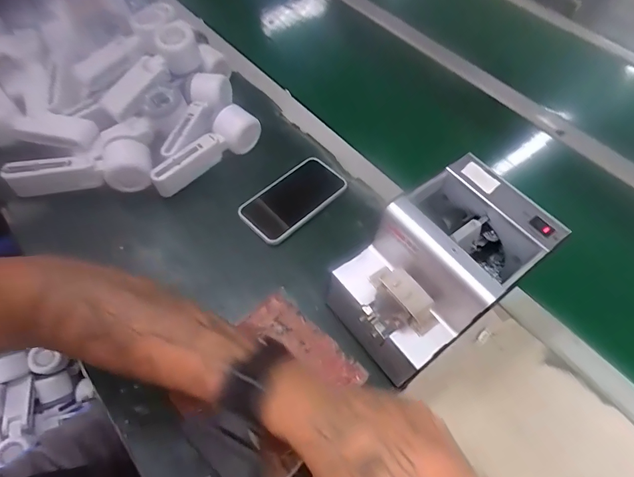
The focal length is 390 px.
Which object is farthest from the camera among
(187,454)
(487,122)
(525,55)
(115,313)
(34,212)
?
(525,55)

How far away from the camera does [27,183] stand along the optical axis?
18.61 inches

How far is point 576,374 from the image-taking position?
16.86 inches

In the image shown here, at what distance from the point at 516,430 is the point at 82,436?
507 mm

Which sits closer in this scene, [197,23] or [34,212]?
[34,212]

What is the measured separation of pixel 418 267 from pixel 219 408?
0.211 metres

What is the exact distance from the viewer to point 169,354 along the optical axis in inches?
11.09

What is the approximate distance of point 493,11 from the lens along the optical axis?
1.048 m

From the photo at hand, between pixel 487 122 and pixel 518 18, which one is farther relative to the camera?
pixel 518 18

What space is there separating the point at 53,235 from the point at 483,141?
0.924 meters

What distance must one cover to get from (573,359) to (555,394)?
4.6 centimetres

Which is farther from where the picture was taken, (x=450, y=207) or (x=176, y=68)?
(x=176, y=68)

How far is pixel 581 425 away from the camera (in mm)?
405

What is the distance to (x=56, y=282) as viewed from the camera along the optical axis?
292 millimetres

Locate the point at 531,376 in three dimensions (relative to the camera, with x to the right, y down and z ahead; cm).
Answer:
(23.4, 15.0, 43.1)

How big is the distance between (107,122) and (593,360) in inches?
25.70

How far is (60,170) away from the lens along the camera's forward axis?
471 millimetres

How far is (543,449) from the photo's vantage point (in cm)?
39.9

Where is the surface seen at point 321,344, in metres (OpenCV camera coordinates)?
(0.005, 0.106, 0.393)

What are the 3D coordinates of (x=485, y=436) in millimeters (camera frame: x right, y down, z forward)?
(174, 204, 407)

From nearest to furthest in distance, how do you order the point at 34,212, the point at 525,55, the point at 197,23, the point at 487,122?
the point at 34,212 → the point at 197,23 → the point at 487,122 → the point at 525,55

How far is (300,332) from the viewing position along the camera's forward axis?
39.9 centimetres

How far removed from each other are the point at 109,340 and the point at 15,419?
0.596 meters
